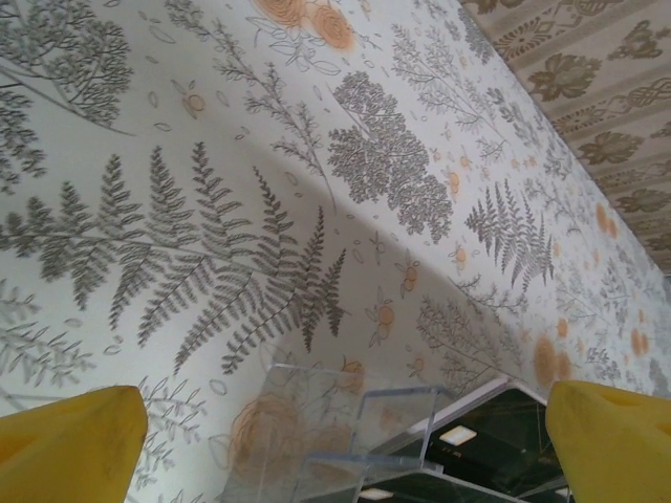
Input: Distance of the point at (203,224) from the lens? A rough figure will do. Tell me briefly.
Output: The range from the camera to the point at (203,224) is 0.18 m.
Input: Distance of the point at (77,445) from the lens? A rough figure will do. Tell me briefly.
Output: The range from the camera to the point at (77,445) is 0.07 m.
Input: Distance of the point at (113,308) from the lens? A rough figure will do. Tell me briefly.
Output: The range from the camera to the point at (113,308) is 0.16 m.
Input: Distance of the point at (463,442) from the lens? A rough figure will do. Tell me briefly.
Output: The range from the camera to the point at (463,442) is 0.14 m.
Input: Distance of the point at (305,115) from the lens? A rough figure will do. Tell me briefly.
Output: The range from the camera to the point at (305,115) is 0.23 m.
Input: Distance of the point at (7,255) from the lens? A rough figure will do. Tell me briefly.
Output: The range from the camera to the point at (7,255) is 0.14 m.
